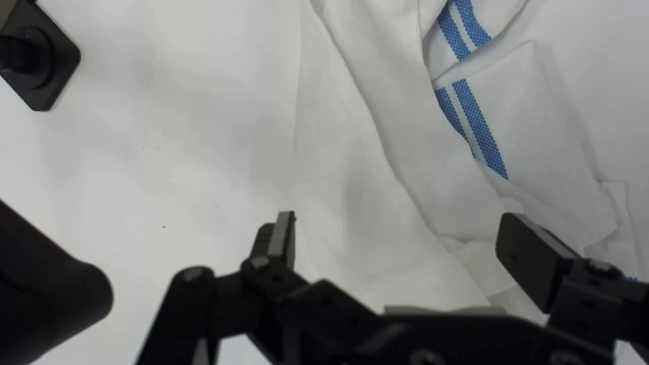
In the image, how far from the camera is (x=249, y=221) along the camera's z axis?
0.32 m

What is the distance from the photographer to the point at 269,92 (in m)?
0.30

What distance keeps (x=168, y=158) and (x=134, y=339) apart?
19.0cm

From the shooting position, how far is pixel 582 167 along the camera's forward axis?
0.757 ft

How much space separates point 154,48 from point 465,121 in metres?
0.27

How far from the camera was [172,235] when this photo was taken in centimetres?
34.5

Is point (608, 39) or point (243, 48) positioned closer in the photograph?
point (608, 39)

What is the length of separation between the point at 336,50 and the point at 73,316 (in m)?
0.18

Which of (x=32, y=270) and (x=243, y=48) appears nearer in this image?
(x=32, y=270)

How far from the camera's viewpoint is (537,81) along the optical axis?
0.23 m

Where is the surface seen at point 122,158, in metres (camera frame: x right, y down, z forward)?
(-0.189, -0.023, 0.348)

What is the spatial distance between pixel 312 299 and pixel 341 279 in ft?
0.58

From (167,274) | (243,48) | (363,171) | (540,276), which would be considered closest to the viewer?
(540,276)

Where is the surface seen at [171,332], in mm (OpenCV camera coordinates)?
(-36, 35, 87)

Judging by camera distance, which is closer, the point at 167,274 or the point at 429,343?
the point at 429,343

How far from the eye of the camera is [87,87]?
0.35m

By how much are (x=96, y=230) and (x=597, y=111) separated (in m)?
0.43

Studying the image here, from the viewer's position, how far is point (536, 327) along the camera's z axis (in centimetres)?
9.2

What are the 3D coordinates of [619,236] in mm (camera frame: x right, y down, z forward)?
(188, 34, 238)

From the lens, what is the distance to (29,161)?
37.8 centimetres

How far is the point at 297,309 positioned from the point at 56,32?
1.287 ft

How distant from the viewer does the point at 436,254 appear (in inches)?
8.75

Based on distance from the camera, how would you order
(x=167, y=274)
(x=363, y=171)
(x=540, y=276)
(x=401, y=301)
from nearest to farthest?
(x=540, y=276) < (x=363, y=171) < (x=401, y=301) < (x=167, y=274)
